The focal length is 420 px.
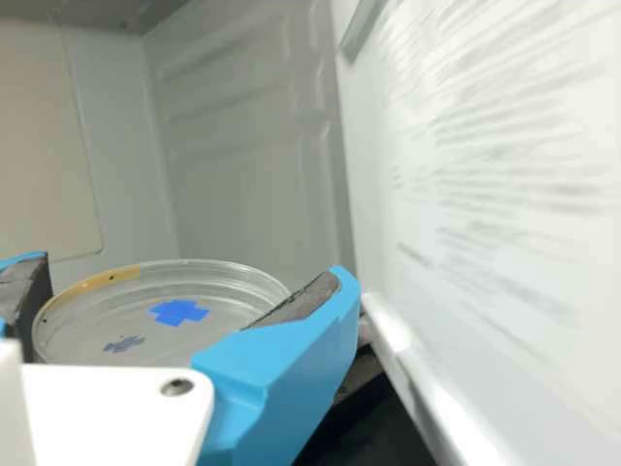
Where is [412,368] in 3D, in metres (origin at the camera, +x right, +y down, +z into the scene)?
(0.047, 0.066, 0.204)

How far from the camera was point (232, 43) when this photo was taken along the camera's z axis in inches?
15.06

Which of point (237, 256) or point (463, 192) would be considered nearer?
point (463, 192)

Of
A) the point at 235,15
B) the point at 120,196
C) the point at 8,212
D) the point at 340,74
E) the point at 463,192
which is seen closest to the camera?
the point at 463,192

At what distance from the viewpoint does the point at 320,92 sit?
322 millimetres

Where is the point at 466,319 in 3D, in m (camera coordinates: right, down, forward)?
(0.055, 0.032, 0.154)

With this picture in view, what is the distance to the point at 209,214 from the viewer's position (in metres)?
0.47

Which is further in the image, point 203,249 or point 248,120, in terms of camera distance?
point 203,249

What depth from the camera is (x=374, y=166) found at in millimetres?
252

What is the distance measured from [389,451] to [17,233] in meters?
0.40

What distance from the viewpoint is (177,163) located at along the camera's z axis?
0.49m

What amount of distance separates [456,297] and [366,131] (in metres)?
0.13

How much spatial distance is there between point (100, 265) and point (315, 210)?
276mm

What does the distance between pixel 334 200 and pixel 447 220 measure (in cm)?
18.0

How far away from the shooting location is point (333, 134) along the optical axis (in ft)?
1.06

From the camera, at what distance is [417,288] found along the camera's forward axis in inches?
8.04

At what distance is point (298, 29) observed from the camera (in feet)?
1.06

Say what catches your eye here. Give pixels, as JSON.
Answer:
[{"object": "blue cross", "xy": [179, 313]}, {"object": "yellow-brown strip", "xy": [107, 279]}]
